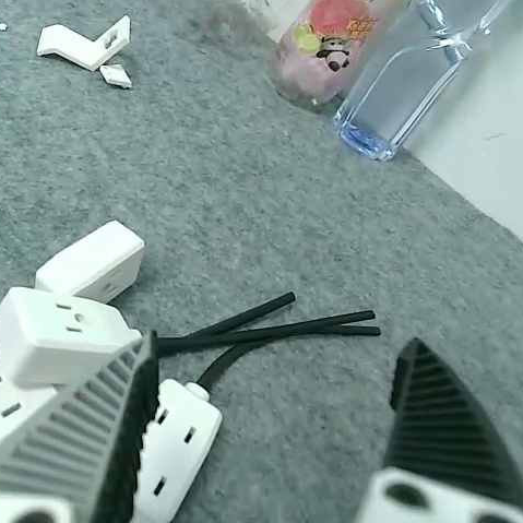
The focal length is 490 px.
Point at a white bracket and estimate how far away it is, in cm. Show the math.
Pixel: (86, 42)
Endpoints: (36, 52), (129, 40)
Apparent span = sqrt((129 - 36)^2 + (52 - 40)^2) = 94 px
Actual span: about 5.2 cm
Distance = focal length * actual span / apparent span = 490 * 5.2 / 94 = 27.1 cm
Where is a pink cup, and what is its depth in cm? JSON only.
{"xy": [330, 31], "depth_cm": 31.3}
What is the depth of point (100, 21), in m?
0.314
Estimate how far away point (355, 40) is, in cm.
31.3
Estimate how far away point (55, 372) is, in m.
0.152
